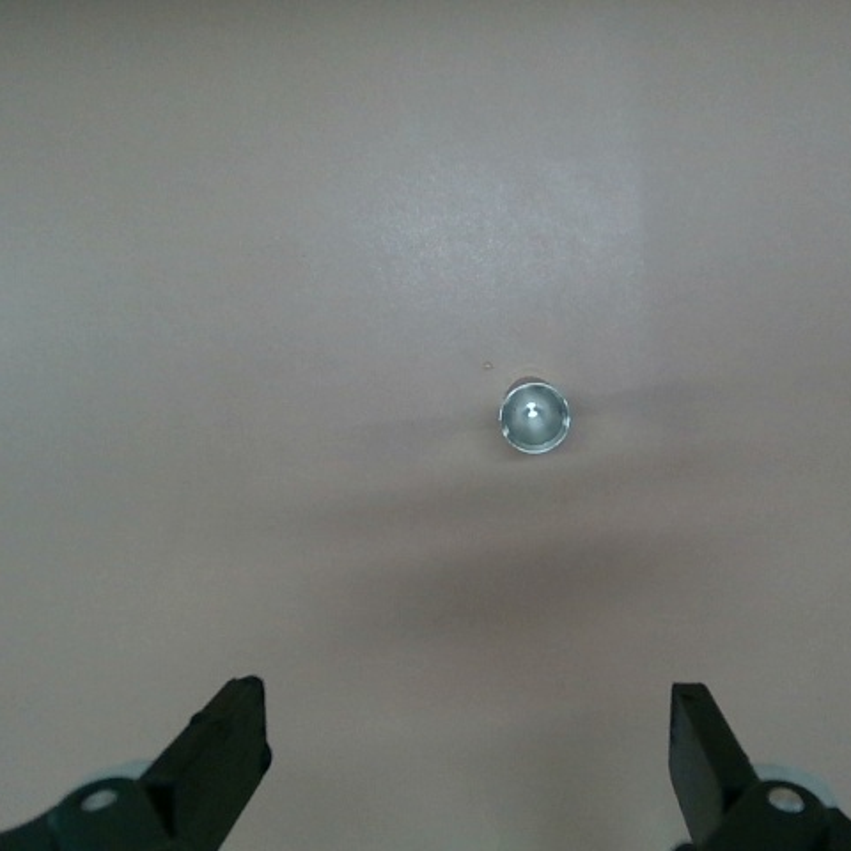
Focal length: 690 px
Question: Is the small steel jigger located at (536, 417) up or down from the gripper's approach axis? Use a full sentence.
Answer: To aim directly at the small steel jigger located at (536, 417), the end effector must shift, in its own frame, up.

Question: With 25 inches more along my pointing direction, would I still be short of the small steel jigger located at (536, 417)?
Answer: no

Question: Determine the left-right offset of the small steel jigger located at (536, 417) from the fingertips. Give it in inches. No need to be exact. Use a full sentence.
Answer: Relative to the jaws, the side-to-side position of the small steel jigger located at (536, 417) is 1 inch to the right.

